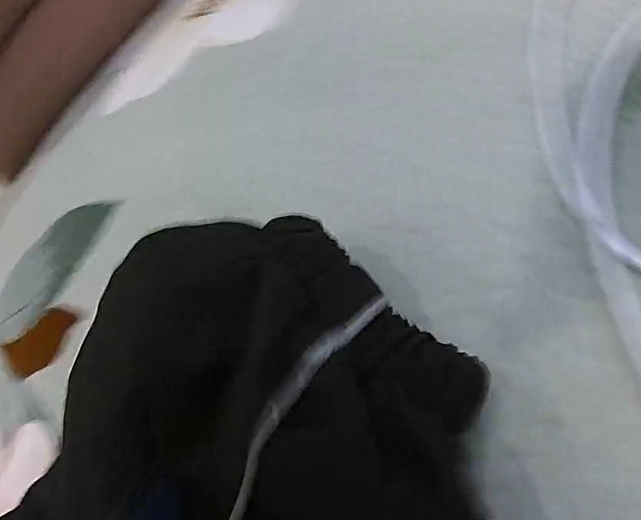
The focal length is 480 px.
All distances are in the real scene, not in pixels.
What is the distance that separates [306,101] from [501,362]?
153 mm

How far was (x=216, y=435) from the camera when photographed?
11.1cm

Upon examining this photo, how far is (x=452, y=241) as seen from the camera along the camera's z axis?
0.152 meters

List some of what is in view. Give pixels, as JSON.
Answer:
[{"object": "grey cord", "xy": [246, 469]}]

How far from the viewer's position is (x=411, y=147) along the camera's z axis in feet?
0.586

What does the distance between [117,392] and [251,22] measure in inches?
10.51

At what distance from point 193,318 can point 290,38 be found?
20.4cm

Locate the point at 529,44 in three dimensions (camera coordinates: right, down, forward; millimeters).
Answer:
(89, -98, 177)

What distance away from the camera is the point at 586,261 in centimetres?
12.8

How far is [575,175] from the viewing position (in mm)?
142

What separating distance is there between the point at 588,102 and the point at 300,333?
0.451 feet

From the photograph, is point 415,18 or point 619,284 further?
point 415,18

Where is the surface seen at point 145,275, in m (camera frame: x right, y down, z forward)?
(-0.051, 0.003, 0.132)

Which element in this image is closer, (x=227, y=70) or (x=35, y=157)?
(x=227, y=70)

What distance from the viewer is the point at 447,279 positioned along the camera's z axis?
0.481 ft

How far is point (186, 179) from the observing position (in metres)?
0.238

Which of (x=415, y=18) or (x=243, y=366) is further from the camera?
(x=415, y=18)

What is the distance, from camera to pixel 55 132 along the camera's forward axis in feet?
1.275
